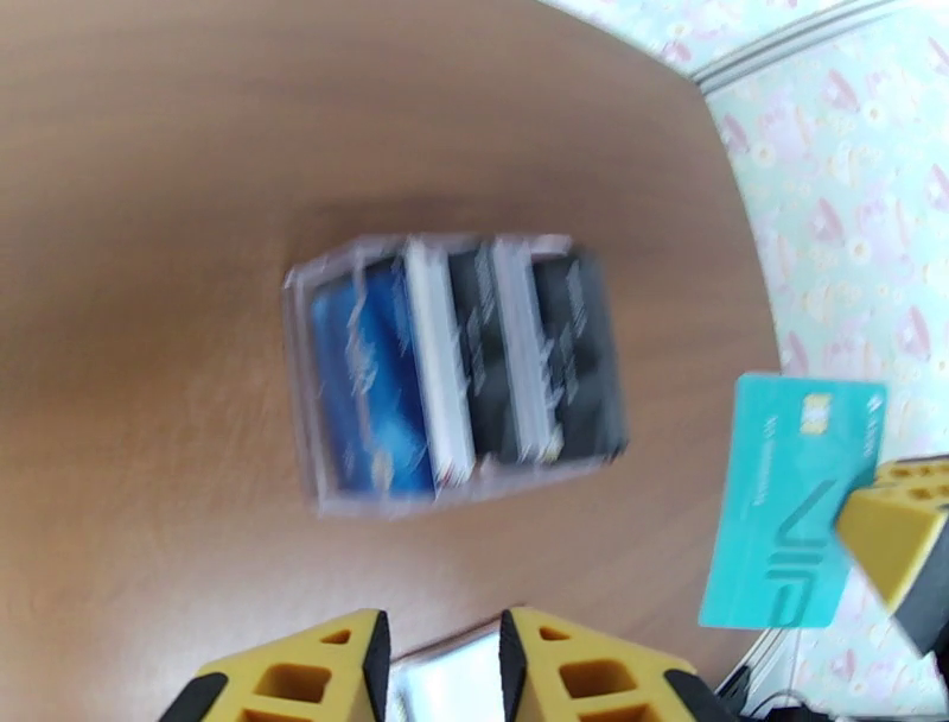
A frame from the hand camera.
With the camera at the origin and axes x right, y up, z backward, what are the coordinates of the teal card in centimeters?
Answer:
(9.8, -3.7, -11.6)
